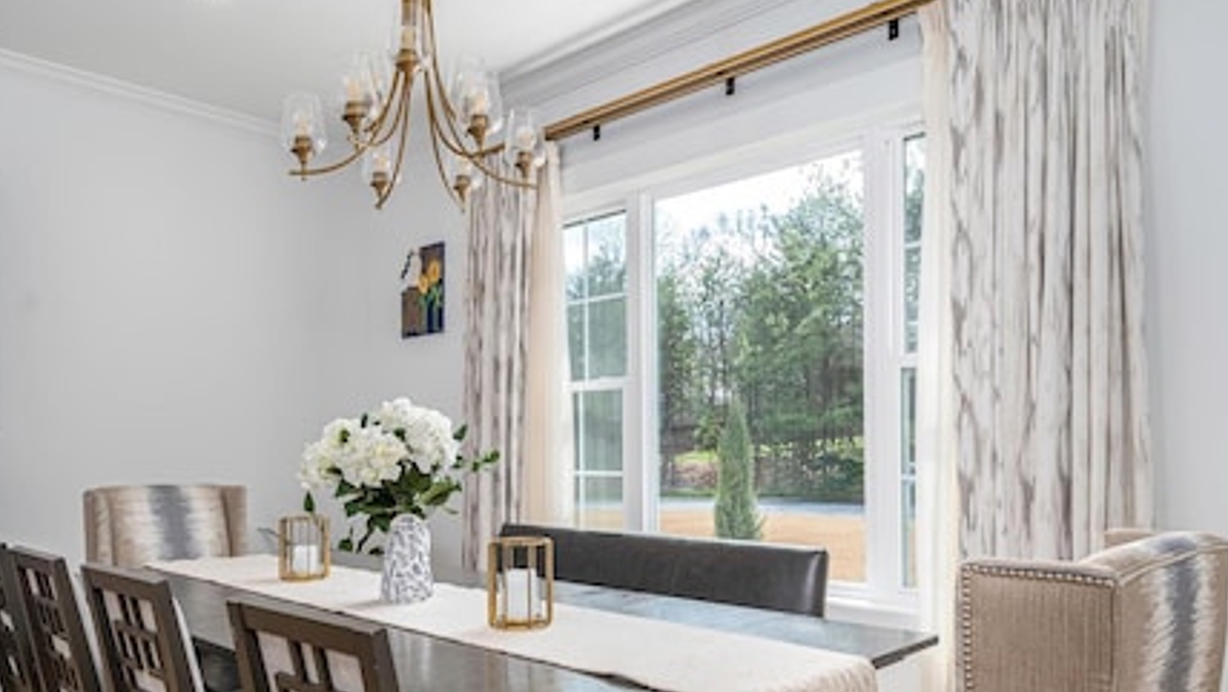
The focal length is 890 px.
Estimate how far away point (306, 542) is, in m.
2.91
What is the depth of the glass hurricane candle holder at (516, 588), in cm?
215.8
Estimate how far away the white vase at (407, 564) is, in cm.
247.5
